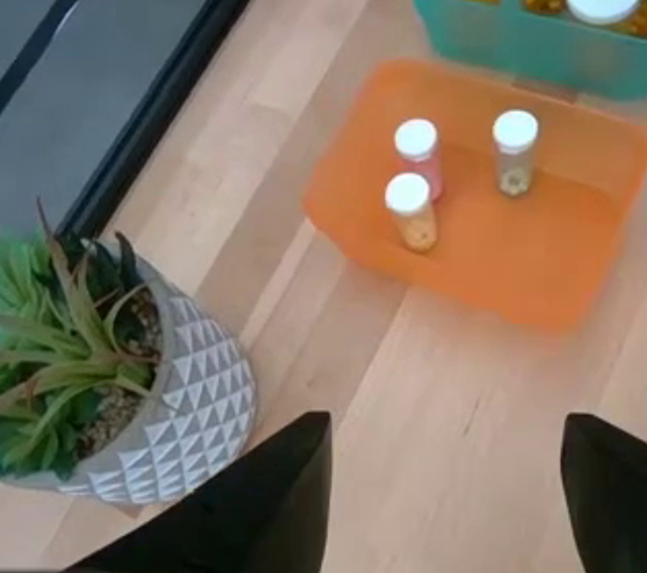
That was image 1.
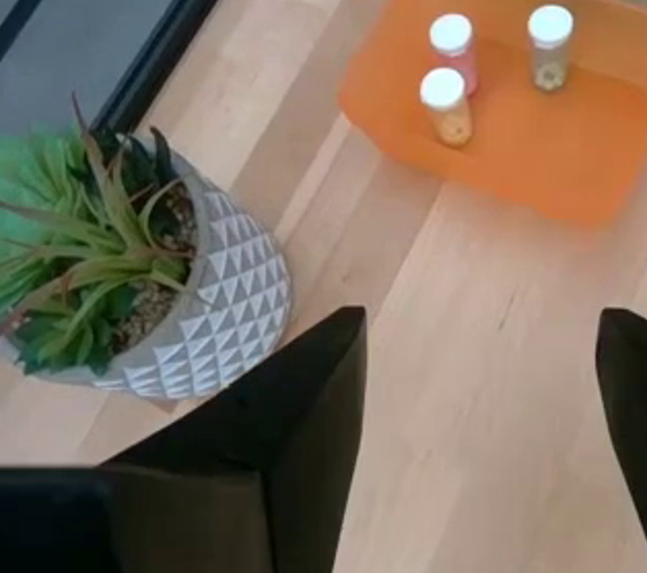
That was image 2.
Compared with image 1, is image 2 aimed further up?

no

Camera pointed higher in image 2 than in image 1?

no

